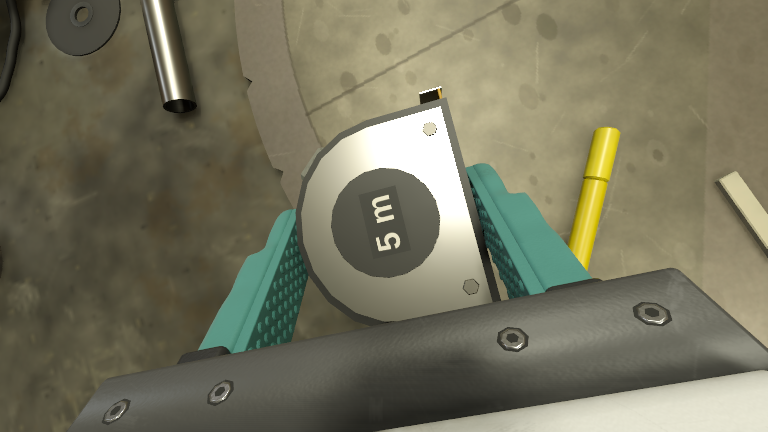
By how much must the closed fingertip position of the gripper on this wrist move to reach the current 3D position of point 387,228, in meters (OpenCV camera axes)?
(0.000, 0.008, -0.023)

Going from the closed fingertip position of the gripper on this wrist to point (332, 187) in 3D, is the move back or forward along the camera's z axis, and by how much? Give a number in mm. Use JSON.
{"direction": "back", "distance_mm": 18}

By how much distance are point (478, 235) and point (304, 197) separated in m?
0.067

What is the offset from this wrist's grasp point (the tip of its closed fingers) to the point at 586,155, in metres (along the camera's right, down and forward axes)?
(0.151, -0.042, 0.118)

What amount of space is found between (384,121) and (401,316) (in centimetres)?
7.2

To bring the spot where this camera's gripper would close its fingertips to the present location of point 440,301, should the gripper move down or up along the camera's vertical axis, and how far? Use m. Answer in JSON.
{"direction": "down", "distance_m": 0.033}

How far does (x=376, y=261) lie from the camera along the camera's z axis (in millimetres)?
129

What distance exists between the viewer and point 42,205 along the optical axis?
34.9 centimetres

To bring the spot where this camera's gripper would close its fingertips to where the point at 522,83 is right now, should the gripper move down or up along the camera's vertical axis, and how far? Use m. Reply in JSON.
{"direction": "up", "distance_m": 0.100}

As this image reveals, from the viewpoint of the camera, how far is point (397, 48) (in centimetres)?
29.9

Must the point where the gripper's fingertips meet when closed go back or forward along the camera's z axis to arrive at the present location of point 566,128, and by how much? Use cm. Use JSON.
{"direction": "forward", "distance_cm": 12.2}

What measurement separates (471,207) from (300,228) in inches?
2.54

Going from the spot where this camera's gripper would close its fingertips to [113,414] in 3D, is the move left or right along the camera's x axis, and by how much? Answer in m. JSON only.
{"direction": "left", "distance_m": 0.049}

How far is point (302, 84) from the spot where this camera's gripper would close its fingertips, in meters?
0.203

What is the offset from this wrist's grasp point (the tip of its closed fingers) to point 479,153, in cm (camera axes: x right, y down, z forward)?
(7.4, -4.5, 13.0)

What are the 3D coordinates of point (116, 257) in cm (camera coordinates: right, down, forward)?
(-24.7, 3.8, 33.3)

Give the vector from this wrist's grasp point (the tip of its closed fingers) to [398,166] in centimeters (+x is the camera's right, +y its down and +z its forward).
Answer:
(0.4, -1.5, -2.1)

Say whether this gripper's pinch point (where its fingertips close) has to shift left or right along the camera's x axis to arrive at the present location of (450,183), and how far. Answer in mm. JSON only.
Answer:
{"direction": "right", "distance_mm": 23}

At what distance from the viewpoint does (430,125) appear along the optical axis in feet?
0.429

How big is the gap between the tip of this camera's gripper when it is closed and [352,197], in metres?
0.024
